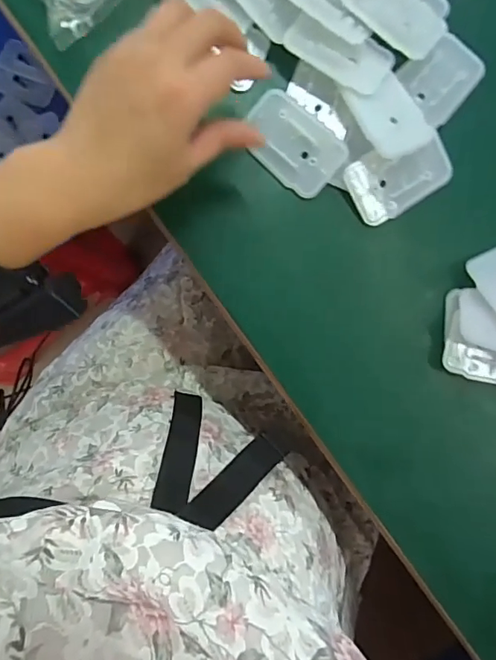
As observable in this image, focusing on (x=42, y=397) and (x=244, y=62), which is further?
(x=42, y=397)

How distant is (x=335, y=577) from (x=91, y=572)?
25.1 cm

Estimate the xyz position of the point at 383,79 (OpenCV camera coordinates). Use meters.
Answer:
(0.087, -0.164, 0.324)

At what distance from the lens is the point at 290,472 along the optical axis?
40.4cm

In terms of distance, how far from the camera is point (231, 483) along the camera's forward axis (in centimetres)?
33.3

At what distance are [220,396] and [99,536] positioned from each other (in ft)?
0.81

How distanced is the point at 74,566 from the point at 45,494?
0.16 metres

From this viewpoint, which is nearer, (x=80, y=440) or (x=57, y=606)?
(x=57, y=606)

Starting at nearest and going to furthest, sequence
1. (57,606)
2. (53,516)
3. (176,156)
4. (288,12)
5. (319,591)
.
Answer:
(57,606)
(53,516)
(176,156)
(288,12)
(319,591)

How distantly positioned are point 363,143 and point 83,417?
0.30 m

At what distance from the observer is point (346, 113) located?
1.070 ft

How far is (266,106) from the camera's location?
32.6 centimetres

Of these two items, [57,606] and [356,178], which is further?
[356,178]

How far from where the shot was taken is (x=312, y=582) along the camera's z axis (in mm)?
350

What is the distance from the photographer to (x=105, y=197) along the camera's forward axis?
250 mm

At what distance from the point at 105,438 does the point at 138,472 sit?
49 mm

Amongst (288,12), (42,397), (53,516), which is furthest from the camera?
(42,397)

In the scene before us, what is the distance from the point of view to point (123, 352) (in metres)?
0.45

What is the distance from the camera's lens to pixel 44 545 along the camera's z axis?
195 millimetres

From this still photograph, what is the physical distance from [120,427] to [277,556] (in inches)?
5.78

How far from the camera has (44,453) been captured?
14.98 inches

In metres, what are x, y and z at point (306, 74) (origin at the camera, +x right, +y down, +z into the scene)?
(0.039, -0.173, 0.331)

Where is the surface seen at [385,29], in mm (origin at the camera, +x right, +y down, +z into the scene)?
(90, -198, 325)
